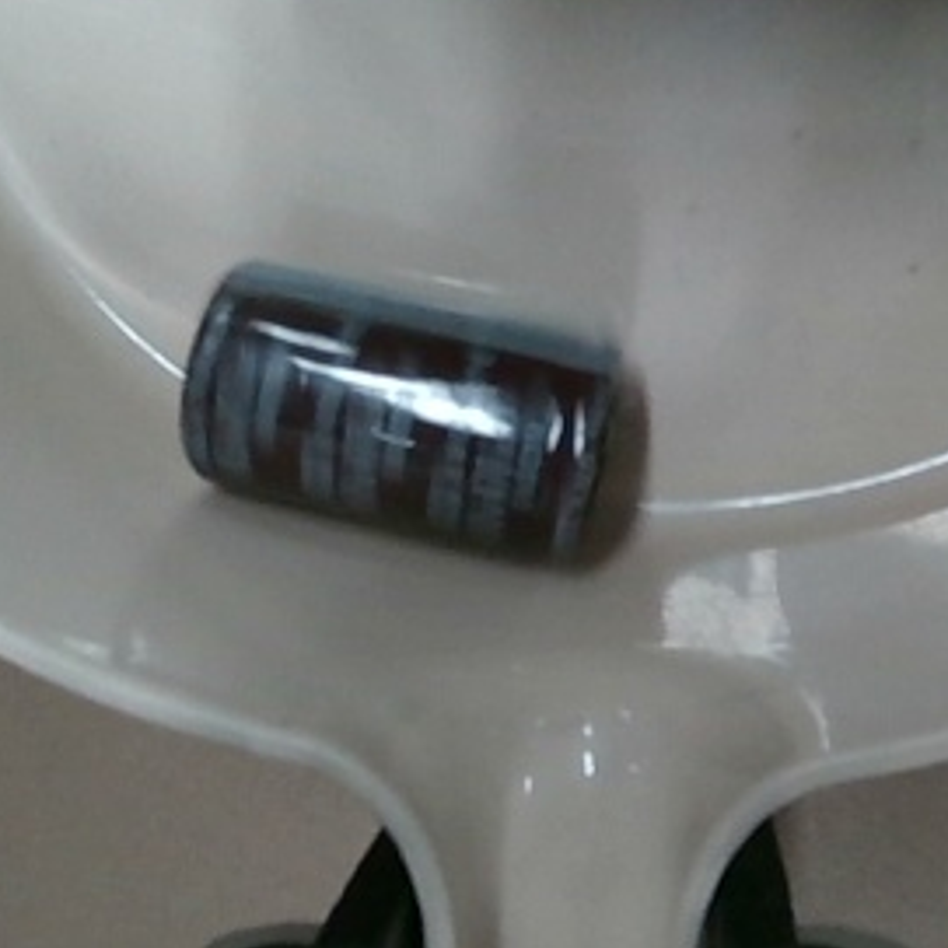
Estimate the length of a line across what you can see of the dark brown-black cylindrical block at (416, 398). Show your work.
True size ≈ 3.2 cm
Edges: (386, 529), (438, 308)
Size in the image = sqrt((438 - 386)^2 + (529 - 308)^2) = 227 px
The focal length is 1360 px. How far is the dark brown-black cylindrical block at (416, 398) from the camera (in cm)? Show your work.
Distance = focal length * true size / size in the image = 1360 * 3.2 / 227 = 19.2 cm
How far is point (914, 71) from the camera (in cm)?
19.3
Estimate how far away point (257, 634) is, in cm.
16.3
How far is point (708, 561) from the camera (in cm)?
18.9
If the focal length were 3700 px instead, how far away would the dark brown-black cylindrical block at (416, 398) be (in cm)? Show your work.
Distance = focal length * true size / size in the image = 3700 * 3.2 / 227 = 52.2 cm
